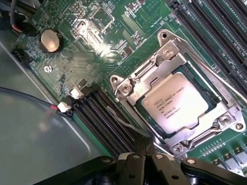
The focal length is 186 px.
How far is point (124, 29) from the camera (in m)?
0.155
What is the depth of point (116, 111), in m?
0.174
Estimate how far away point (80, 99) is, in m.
0.165
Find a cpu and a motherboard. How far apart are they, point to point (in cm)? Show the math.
Cpu: pixel (177, 108), depth ≈ 15.2 cm
Motherboard: pixel (96, 31), depth ≈ 16.2 cm
Difference in the image plane ≈ 9.5 cm
Depth difference = 16.2 - 15.2 = 1.0 cm
Distance = sqrt(difference in the image plane^2 + depth difference^2) = sqrt(9.5^2 + 1.0^2) = 9.6 cm
